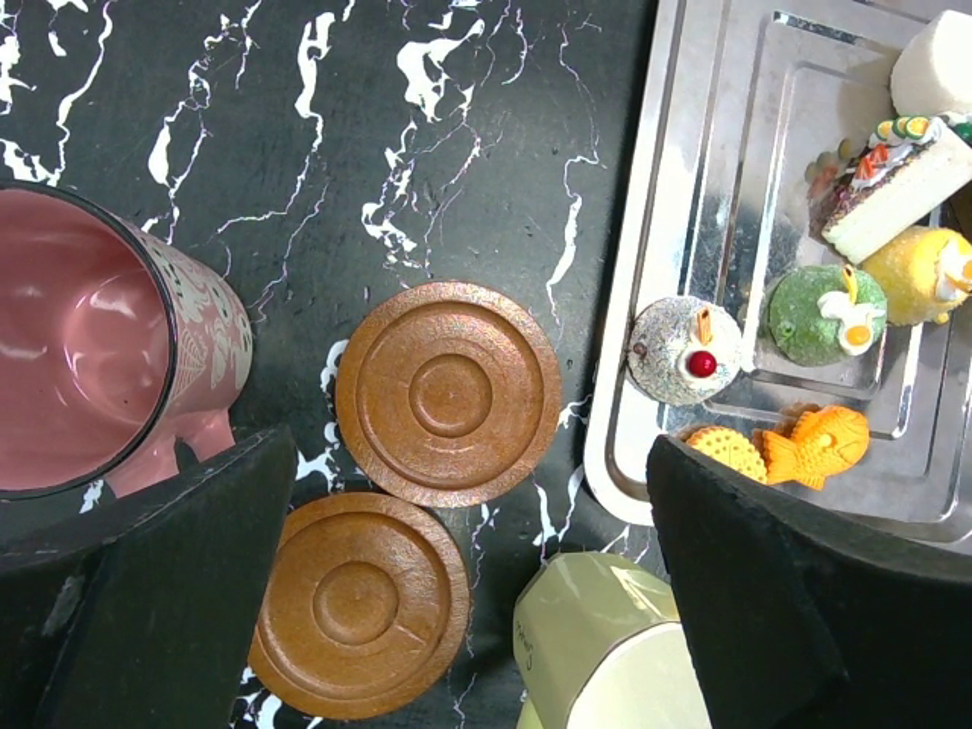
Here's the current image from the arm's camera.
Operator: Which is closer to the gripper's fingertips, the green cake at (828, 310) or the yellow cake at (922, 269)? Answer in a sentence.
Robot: Of the yellow cake at (922, 269) and the green cake at (828, 310), the fingertips are closer to the green cake.
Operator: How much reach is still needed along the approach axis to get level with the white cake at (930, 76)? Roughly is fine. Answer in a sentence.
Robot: For the fingertips to be even with the white cake at (930, 76), the arm must advance 9 in.
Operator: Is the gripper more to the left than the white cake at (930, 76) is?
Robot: yep
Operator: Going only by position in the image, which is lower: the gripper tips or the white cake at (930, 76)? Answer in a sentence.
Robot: The gripper tips are lower in the image.
